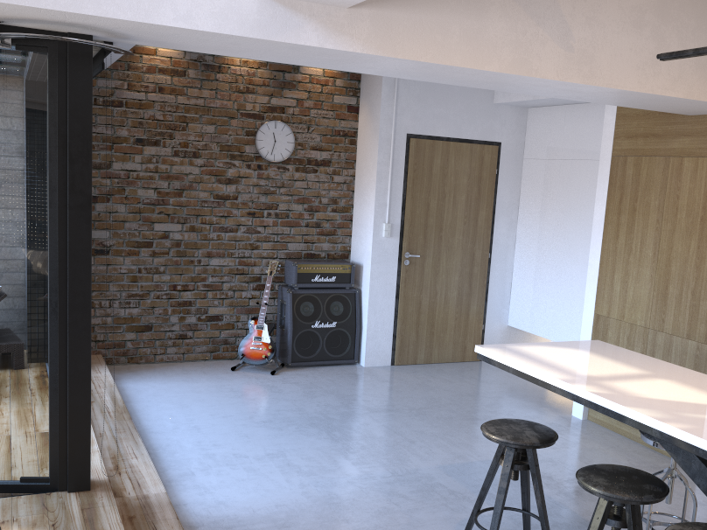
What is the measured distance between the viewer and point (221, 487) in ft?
13.9

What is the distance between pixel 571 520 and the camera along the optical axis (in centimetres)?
402

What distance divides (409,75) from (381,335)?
3528mm

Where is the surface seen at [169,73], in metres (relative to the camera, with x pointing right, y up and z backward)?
(-1.51, 1.57, -6.54)

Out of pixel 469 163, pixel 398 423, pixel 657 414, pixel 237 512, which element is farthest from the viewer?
pixel 469 163

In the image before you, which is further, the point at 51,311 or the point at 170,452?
the point at 170,452

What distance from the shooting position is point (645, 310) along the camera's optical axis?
207 inches

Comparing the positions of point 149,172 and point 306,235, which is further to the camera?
point 306,235

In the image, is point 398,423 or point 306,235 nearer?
point 398,423

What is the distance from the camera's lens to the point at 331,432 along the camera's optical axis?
17.2 feet

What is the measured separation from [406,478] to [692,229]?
241cm

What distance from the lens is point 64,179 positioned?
136 inches

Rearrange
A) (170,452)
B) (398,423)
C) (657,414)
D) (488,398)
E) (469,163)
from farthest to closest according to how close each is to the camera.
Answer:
(469,163)
(488,398)
(398,423)
(170,452)
(657,414)

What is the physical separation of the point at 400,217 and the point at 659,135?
8.22 ft

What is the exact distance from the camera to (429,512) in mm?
4035

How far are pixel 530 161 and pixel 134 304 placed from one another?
3852mm

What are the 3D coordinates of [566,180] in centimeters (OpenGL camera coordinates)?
(190, 75, -688)

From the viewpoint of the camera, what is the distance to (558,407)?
6.14 m

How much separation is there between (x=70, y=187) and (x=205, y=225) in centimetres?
338

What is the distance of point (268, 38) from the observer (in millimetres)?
3184

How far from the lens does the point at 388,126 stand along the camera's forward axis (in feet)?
22.6

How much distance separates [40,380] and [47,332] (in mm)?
223

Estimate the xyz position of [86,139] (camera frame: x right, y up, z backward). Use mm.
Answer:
(-1157, 542, -3436)
